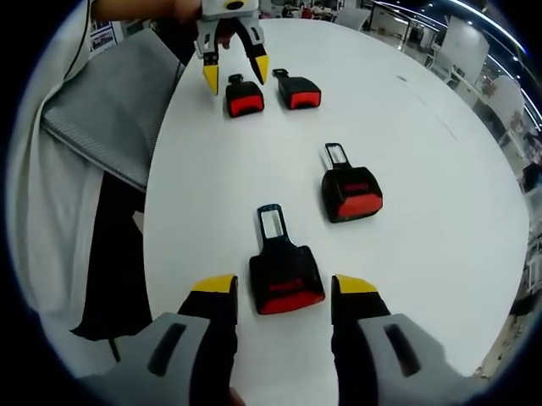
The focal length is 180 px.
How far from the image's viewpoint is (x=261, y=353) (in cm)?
11.1

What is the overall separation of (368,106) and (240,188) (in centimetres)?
28.3

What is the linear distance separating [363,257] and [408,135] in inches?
9.75

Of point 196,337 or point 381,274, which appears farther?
point 381,274

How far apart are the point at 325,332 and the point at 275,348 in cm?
4.4

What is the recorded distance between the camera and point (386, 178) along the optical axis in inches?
7.58

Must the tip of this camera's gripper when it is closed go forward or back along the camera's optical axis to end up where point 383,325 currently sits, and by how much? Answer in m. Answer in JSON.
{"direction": "back", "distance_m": 0.074}

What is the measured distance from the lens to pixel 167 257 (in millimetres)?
148

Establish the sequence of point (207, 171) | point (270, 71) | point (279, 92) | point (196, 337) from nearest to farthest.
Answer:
point (196, 337), point (207, 171), point (279, 92), point (270, 71)

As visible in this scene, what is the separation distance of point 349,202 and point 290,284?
8.3cm

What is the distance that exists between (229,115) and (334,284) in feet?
0.84

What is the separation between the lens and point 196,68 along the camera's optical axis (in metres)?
0.36

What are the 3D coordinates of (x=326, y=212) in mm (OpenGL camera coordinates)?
(50, -10, -171)

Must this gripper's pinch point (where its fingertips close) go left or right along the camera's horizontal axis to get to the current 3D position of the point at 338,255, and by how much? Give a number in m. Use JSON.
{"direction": "right", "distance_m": 0.053}

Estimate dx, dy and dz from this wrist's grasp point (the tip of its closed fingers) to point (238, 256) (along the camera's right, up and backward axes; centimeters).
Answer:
(-3.7, 1.4, -2.6)

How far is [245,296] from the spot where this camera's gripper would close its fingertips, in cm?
3.5

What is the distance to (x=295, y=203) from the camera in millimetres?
176

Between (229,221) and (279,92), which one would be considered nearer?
(229,221)

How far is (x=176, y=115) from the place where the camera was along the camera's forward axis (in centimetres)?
25.3

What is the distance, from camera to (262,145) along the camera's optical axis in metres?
0.21

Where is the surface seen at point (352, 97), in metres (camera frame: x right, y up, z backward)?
(0.149, 0.204, -0.283)

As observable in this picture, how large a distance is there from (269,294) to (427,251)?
0.18 m

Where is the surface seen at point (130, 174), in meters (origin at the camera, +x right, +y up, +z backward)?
(-0.185, 0.036, -0.173)

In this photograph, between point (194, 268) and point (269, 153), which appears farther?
point (269, 153)

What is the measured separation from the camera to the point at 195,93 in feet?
0.94

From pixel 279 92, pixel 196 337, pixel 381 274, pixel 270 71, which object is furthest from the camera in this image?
pixel 270 71

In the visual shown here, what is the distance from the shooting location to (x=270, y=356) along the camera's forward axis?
11.0 centimetres
